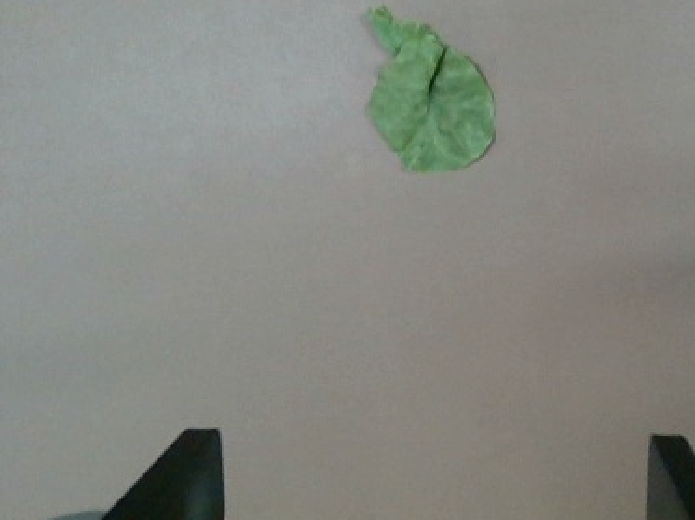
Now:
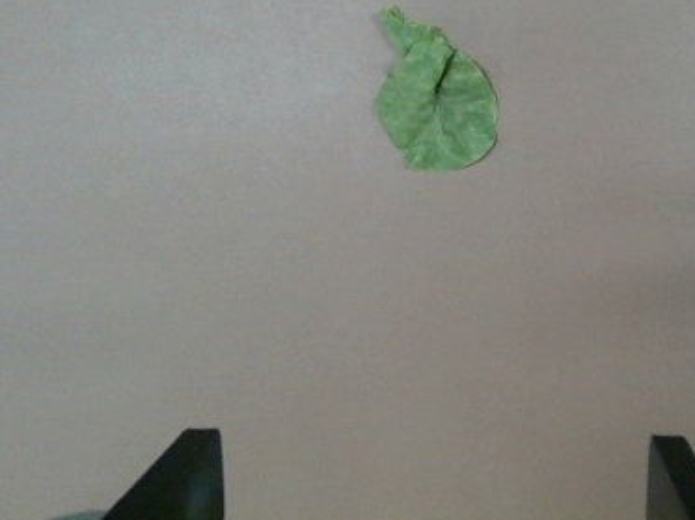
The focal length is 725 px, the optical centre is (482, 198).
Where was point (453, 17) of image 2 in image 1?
[443, 13]
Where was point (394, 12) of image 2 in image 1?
[381, 11]
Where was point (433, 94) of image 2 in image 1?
[426, 93]
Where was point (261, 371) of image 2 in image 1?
[269, 388]
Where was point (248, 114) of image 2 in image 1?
[239, 126]
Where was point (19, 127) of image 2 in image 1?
[7, 153]
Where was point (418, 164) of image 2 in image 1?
[415, 167]
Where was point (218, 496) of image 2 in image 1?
on the gripper
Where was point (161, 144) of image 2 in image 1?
[151, 162]
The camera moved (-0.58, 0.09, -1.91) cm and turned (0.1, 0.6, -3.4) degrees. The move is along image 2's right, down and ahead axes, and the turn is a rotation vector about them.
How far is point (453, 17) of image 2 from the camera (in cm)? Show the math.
In image 1: (443, 13)
Lens distortion: small
Corrected for the turn = (443, 13) rotated by (-0.1, -0.6, 3.4) degrees = (446, 12)
Disparity in x = 446 - 453 = -7 px, too small to triangulate
Depth by eye ≈ 62.9 cm
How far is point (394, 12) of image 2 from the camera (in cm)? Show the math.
In image 1: (381, 11)
Lens distortion: small
Corrected for the turn = (381, 11) rotated by (-0.1, -0.6, 3.4) degrees = (385, 6)
Disparity in x = 385 - 394 = -9 px, too small to triangulate
Depth by eye ≈ 62.6 cm
